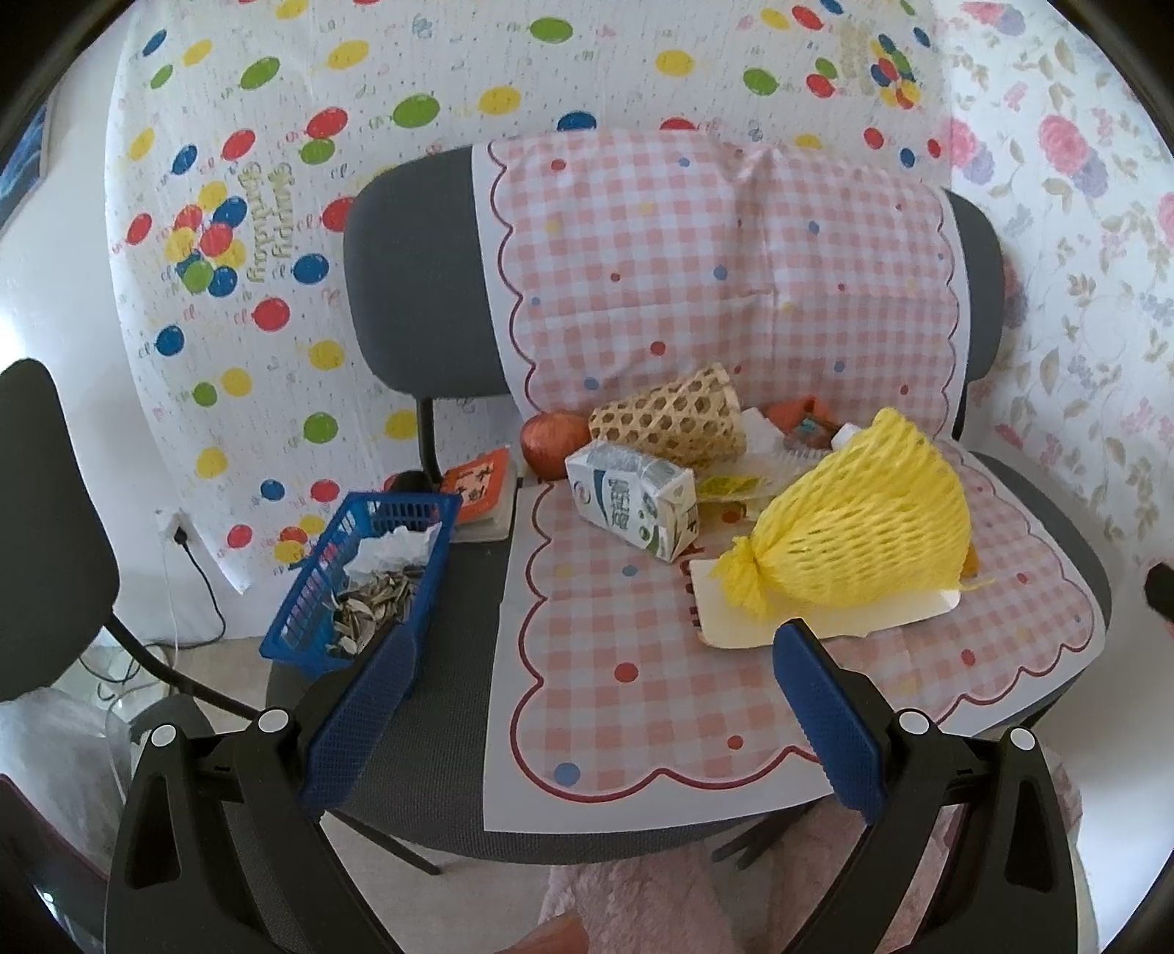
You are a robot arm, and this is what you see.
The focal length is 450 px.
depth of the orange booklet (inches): 16.9
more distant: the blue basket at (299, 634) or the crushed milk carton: crushed milk carton
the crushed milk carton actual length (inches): 4.8
